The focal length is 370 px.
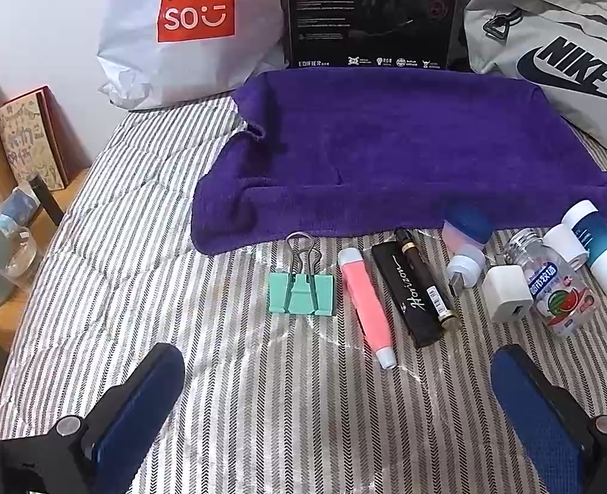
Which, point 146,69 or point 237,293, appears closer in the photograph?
point 237,293

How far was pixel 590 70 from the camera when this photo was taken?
0.287 metres

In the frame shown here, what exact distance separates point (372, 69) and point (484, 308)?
0.953 feet

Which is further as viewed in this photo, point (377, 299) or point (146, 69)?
point (146, 69)

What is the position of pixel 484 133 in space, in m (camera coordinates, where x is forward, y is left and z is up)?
(0.344, -0.191, 0.122)

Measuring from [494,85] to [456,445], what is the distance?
1.287 ft

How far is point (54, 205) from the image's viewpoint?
548 millimetres

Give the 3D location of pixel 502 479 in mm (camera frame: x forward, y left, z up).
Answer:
(153, -108, -132)

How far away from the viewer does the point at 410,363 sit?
208 millimetres

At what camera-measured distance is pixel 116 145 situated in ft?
1.274

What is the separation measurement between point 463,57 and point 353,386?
1.595ft

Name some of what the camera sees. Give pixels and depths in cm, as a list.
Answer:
- pink marker (367, 305): 22.5 cm
- black Horizon box (407, 293): 22.8 cm
- mint binder clip (300, 293): 23.5 cm
- white charger cube (506, 293): 20.3 cm
- wooden bedside stand (48, 229): 56.4 cm
- blue-and-white tube (601, 245): 21.3 cm

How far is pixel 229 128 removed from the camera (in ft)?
1.256

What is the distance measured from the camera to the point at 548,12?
312 millimetres

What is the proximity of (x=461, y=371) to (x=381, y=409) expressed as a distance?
0.055 metres

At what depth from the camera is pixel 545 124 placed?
1.089 ft

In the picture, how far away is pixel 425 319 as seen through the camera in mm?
215

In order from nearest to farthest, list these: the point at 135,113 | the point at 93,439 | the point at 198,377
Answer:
the point at 93,439
the point at 198,377
the point at 135,113
